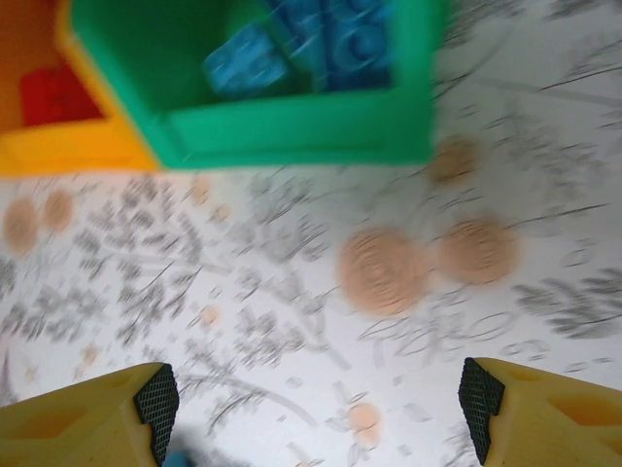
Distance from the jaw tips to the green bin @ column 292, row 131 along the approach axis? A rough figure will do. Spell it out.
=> Seventy-five millimetres
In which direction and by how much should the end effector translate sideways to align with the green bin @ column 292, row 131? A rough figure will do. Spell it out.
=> Nine millimetres left
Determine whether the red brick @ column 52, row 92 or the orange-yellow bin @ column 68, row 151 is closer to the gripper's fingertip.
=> The orange-yellow bin
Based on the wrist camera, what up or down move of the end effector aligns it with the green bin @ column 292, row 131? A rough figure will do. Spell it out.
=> Forty-six millimetres up
